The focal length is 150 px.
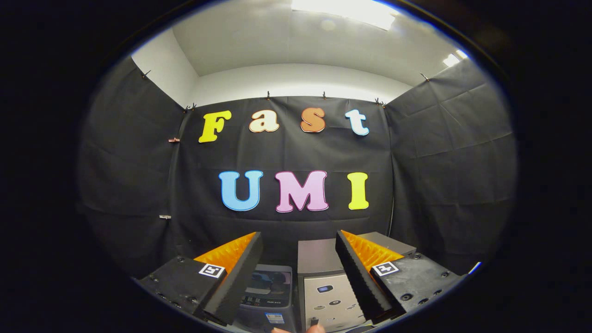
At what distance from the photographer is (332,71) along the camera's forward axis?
1877 mm

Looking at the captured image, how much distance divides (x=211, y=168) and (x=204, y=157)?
13.4 centimetres

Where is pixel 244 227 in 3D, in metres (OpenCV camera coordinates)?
(-0.381, 0.426, 0.921)

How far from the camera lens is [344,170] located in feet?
3.562

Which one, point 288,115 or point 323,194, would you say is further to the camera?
point 288,115

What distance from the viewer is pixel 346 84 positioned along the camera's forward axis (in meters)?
1.794

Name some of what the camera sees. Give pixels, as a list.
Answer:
- small grey washing machine [268,296]

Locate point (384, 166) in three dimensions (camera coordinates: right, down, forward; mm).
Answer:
(695, -57, 1116)

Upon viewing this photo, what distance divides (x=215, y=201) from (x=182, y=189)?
0.345 m

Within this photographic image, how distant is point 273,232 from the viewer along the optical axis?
3.055ft

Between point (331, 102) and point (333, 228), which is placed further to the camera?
point (331, 102)

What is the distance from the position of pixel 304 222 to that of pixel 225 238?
588 mm

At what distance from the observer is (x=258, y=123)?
113.7 centimetres

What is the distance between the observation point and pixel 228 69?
178.7cm

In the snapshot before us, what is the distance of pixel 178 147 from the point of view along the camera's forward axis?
3.305ft

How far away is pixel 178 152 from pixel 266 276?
1.275 meters

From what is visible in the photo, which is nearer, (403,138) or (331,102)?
(403,138)

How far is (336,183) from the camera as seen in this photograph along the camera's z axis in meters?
1.055
